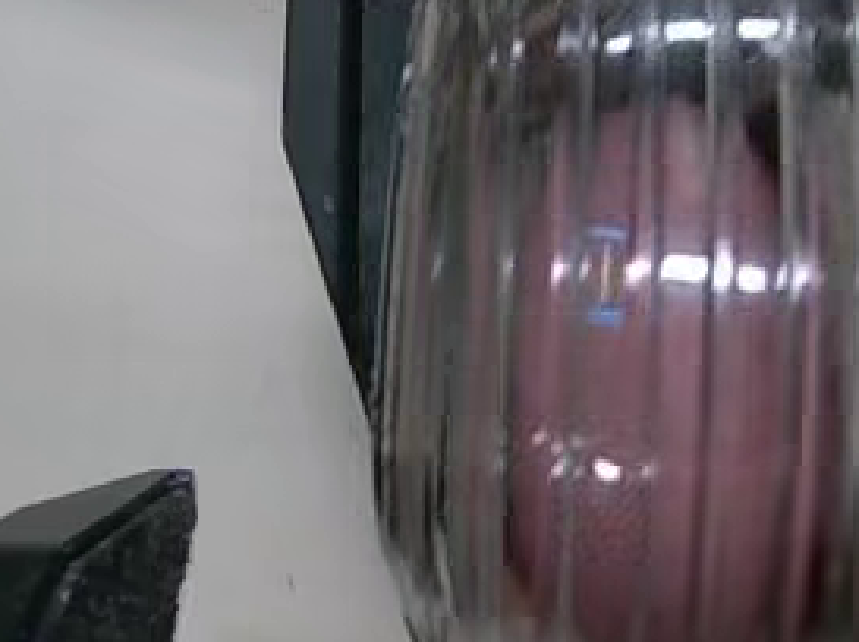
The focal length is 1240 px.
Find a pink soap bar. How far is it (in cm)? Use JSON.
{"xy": [678, 429], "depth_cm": 7.8}
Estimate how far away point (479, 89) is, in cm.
8.8
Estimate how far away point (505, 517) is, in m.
0.08
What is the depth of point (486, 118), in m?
0.09
